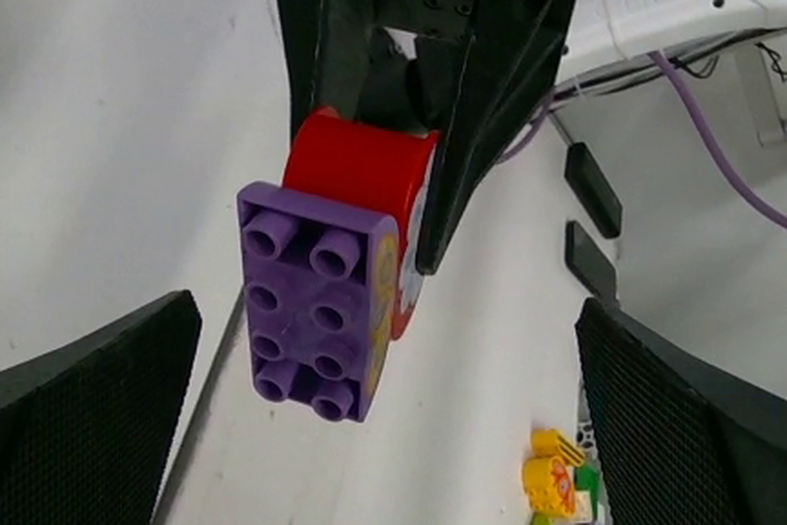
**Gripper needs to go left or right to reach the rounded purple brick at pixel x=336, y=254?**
left

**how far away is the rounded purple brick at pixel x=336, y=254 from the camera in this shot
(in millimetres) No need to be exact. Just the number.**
150

